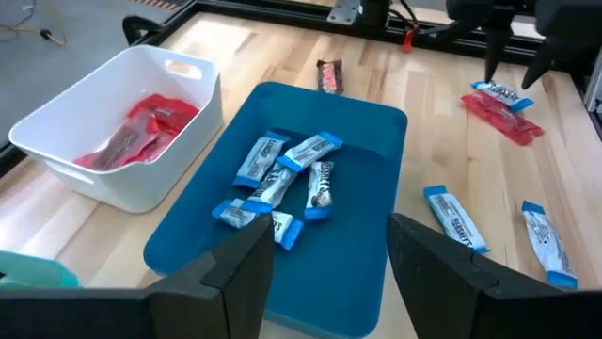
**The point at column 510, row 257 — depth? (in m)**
It's 0.310 metres away.

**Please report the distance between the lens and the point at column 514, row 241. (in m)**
Around 0.322 metres.

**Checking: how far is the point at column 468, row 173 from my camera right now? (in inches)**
14.9 inches from the camera.

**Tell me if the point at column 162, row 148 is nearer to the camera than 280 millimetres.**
No

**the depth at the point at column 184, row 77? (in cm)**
Looks like 41.2 centimetres.

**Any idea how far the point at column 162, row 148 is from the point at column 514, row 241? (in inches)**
About 16.5 inches, straight-line.

